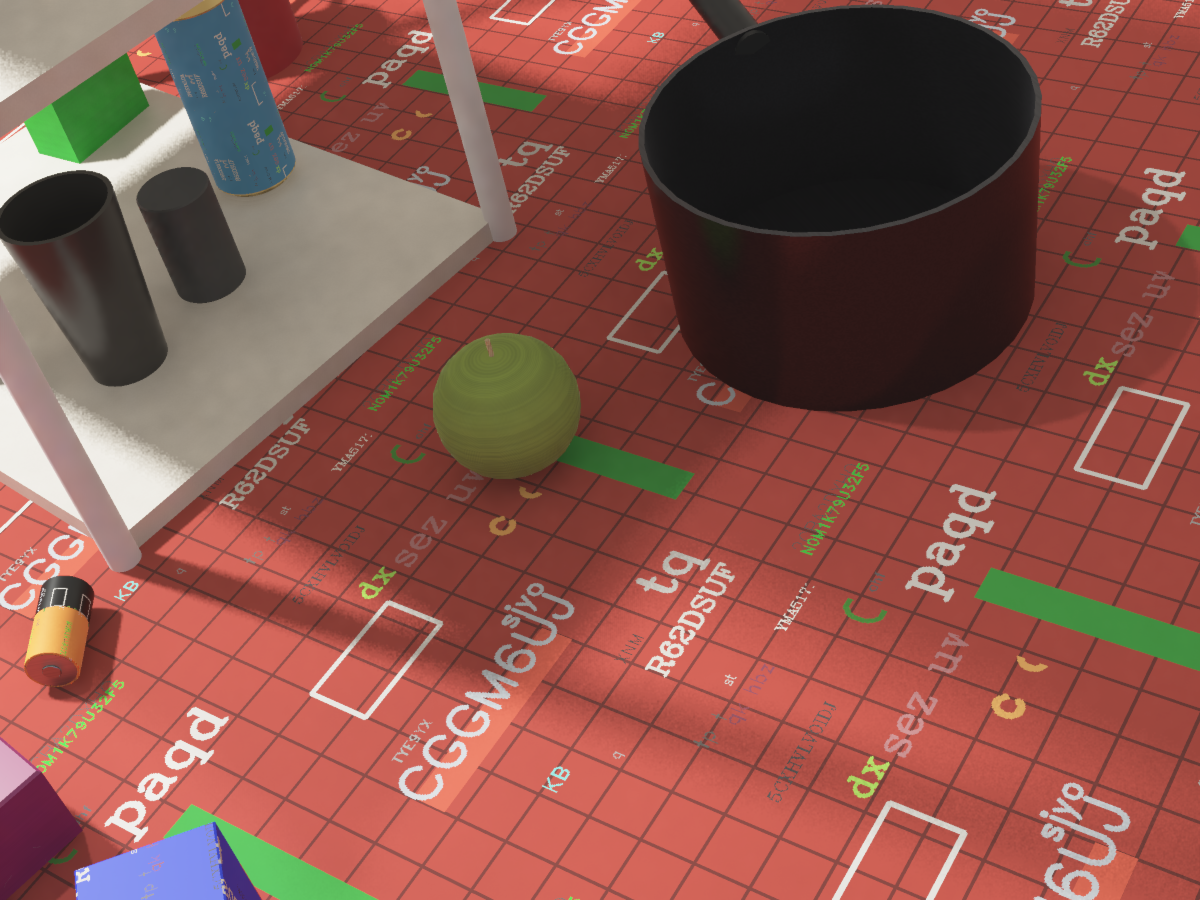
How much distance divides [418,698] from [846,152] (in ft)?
1.361

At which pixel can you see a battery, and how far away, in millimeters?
(59, 631), 812 millimeters

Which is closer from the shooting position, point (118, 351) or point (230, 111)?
point (118, 351)

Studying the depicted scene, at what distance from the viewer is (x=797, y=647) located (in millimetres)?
758

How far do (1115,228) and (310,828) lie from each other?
530 mm

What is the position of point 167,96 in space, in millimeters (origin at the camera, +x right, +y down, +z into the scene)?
(-301, -246, 1178)

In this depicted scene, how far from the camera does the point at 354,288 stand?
0.982m

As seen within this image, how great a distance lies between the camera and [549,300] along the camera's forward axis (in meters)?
0.965

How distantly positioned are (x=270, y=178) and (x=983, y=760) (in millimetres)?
594

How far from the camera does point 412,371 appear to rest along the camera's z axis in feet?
3.089

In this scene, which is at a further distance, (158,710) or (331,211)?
(331,211)

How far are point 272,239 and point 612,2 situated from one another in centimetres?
32.0

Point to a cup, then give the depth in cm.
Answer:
(86, 273), 89.4 cm

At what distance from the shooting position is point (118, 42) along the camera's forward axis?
0.763m

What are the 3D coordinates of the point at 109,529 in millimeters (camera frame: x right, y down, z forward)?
(-246, 40, 849)

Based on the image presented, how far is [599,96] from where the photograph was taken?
110.6 cm

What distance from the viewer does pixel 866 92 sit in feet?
3.102

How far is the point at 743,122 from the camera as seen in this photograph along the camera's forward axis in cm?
94.8
